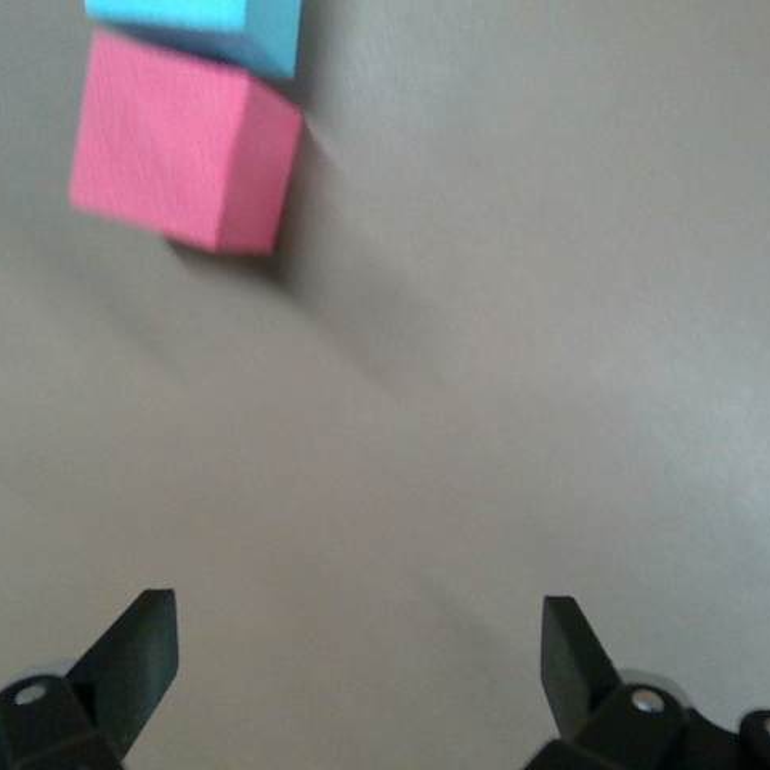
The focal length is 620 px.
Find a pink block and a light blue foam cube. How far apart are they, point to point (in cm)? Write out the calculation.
Pink block: at (186, 140), depth ~ 21.8 cm
Light blue foam cube: at (246, 32), depth ~ 21.3 cm
Difference across the image ~ 4.2 cm
Depth difference = 21.8 - 21.3 = 0.5 cm
Straight-line distance = sqrt(difference across the image**2 + depth difference**2) = sqrt(4.2**2 + 0.5**2) = 4.2 cm
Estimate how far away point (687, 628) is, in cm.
29.5
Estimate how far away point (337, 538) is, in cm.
30.9
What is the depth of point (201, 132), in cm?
21.7
